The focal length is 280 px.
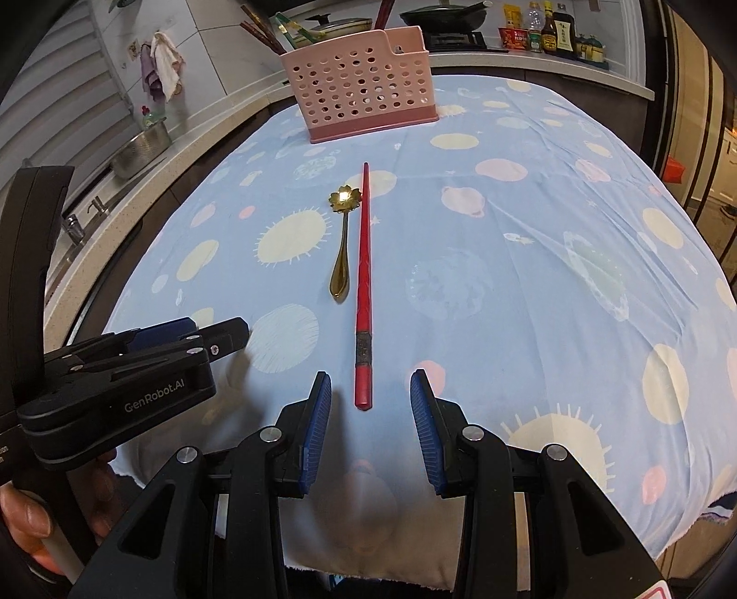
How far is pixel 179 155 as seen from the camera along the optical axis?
1.384ft

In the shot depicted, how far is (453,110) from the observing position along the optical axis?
336mm

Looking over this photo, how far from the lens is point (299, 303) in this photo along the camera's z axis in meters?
0.174

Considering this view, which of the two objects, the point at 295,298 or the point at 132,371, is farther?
the point at 295,298

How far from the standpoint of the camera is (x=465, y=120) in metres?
0.304

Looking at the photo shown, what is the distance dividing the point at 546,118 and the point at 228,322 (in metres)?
0.465

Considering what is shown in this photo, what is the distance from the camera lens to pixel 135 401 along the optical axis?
0.218 feet

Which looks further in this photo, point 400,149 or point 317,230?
point 400,149

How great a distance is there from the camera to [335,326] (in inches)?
6.21

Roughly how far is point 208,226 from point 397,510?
1.039 feet

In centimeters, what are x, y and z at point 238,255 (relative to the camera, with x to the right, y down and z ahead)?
(-11.3, -4.6, 22.3)

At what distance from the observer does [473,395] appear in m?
0.119

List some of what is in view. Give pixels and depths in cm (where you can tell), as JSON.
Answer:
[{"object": "blue patterned tablecloth", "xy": [529, 257], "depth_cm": 15.5}, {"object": "gold flower-headed spoon", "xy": [342, 243], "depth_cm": 19.8}, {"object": "steel bowl", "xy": [140, 147]}, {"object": "pink perforated utensil holder", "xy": [362, 99], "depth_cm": 29.5}, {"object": "red chopstick", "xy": [363, 281], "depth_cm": 17.0}]

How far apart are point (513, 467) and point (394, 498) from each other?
0.056 metres

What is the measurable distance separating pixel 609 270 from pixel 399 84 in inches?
12.59

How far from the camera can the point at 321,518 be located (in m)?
0.099

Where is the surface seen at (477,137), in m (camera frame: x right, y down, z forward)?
(0.122, -0.195, 0.264)

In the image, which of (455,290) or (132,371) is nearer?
(132,371)
